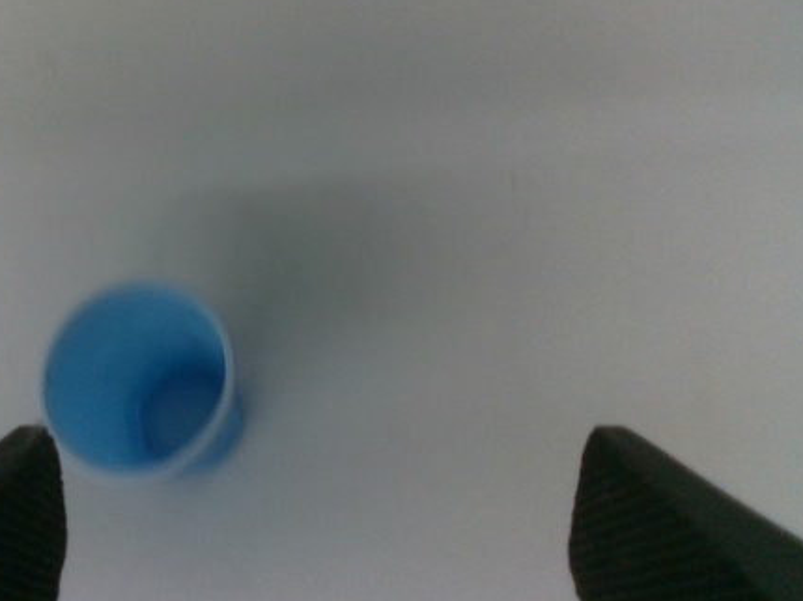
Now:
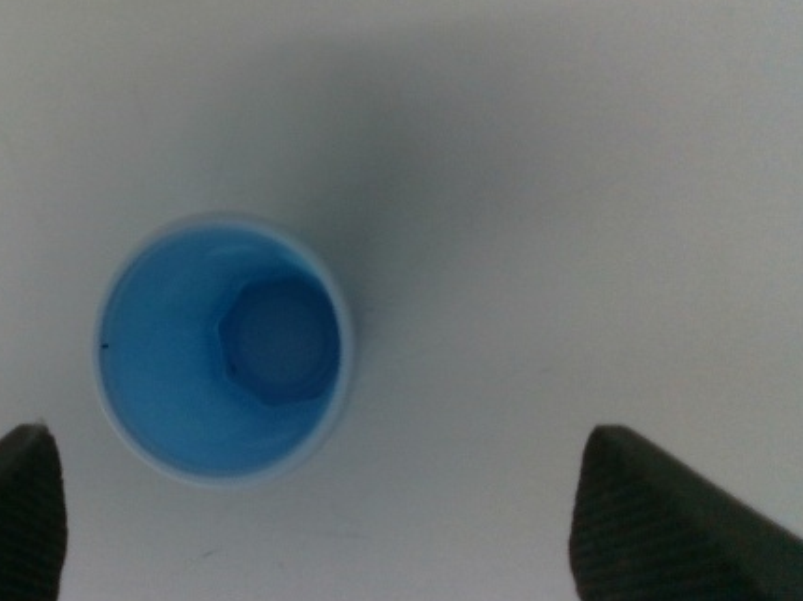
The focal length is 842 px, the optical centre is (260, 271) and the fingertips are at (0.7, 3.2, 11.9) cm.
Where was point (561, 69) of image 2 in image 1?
[398, 216]
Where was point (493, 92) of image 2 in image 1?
[352, 229]
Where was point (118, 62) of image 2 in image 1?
[74, 204]
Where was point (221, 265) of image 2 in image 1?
[145, 345]
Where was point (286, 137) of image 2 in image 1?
[201, 260]
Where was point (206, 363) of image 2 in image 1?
[128, 434]
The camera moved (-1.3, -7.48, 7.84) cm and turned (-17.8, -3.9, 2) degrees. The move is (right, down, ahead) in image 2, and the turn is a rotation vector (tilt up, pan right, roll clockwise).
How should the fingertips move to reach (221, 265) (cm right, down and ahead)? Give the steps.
Match in image 1: (145, 345)
Lens distortion: small
Without the rotation = (145, 345) rotated by (17.8, 3.9, -2) degrees = (200, 83)
Shift in y = 83 - 265 = -182 px
Pixels from centre = 83 - 271 = -188 px
Depth = (focal length × move down - pixels from centre × move ahead) / shift = (842 × (-7.48) - (-188) × 7.84) / (-182) = (-6298.16 - (-1473.92)) / (-182) = -4824.24 / (-182) = 26.5 cm
Right of the camera = (x - centre x) × depth / focal length = (221 - 260) × 26.5 / 842 = -1.2 cm
Down from the camera = (y - centre y) × depth / focal length = (265 - 271) × 26.5 / 842 = -0.2 cm
From the fingertips = (right, down, depth) - fingertips = (-1.2, -0.2, 26.5) - (0.7, 3.2, 11.9) = (-1.9, -3.4, 14.6) cm
Between the fingers? no
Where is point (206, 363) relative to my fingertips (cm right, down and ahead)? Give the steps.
Match in image 1: (128, 434)
Lens distortion: small
Without the rotation = (128, 434) rotated by (17.8, 3.9, -2) degrees = (189, 173)
Shift in y = 173 - 363 = -190 px
Pixels from centre = 173 - 271 = -98 px
Depth = (focal length × move down - pixels from centre × move ahead) / shift = (842 × (-7.48) - (-98) × 7.84) / (-190) = (-6298.16 - (-768.32)) / (-190) = -5529.84 / (-190) = 29.1 cm
Right of the camera = (x - centre x) × depth / focal length = (206 - 260) × 29.1 / 842 = -1.9 cm
Down from the camera = (y - centre y) × depth / focal length = (363 - 271) × 29.1 / 842 = 3.2 cm
From the fingertips = (right, down, depth) - fingertips = (-1.9, 3.2, 29.1) - (0.7, 3.2, 11.9) = (-2.6, 0.0, 17.2) cm
Between the fingers? no
